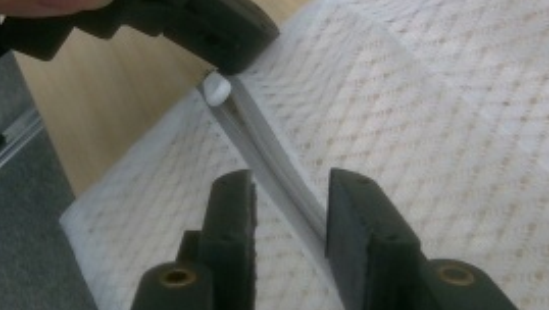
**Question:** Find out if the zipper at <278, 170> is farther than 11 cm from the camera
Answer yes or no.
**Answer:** Yes.

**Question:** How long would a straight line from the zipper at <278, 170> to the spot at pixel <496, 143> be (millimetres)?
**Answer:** I'd say 72 mm.

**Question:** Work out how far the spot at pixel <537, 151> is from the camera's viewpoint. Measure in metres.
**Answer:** The depth is 0.14 m.

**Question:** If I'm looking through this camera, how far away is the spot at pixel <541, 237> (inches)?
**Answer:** I'd say 5 in.

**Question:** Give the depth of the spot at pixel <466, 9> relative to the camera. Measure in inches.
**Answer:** Looks like 6 in.

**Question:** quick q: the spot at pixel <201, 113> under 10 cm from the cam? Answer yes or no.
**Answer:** No.

